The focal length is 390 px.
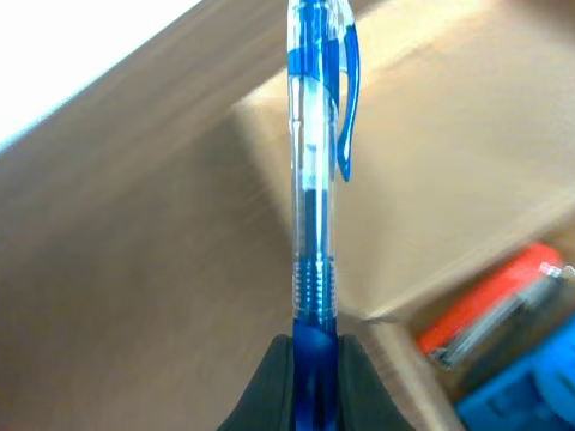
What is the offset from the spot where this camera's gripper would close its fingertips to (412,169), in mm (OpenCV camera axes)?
(60, -59, 109)

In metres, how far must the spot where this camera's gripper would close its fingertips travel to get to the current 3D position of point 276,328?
0.216

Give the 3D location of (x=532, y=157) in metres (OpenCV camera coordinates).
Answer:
(0.118, -0.028, 0.177)

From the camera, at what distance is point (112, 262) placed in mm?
379

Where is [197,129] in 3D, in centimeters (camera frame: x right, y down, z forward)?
(-8.6, -8.2, 38.1)

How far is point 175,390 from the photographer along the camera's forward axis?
1.057ft

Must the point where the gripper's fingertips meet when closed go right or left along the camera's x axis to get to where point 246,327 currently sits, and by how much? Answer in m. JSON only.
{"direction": "left", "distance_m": 0.039}

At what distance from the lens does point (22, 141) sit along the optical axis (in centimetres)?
47.1

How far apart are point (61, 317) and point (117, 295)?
0.067 meters

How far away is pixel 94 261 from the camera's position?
15.24 inches

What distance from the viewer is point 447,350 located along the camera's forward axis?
0.240 m

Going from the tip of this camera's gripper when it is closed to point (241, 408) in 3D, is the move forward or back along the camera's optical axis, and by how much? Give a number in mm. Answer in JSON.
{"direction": "back", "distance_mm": 33}

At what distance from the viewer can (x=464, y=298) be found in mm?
241

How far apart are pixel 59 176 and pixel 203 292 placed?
226mm

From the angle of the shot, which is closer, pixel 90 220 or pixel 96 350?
pixel 96 350

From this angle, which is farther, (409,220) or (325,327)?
(409,220)

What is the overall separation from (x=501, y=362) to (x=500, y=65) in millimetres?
177

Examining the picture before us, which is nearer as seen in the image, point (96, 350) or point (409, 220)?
point (409, 220)

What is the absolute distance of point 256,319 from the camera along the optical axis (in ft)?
1.021

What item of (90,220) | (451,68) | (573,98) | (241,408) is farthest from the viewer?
(90,220)

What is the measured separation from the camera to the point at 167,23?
1.419 feet

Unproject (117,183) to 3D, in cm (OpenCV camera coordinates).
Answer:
(-16.7, -3.2, 40.1)

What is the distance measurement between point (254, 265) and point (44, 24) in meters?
0.311

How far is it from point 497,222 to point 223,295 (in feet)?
0.736

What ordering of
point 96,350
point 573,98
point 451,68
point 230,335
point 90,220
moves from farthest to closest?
point 90,220 → point 96,350 → point 230,335 → point 451,68 → point 573,98

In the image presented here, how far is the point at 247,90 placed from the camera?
1.216 ft

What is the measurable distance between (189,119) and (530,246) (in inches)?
12.31
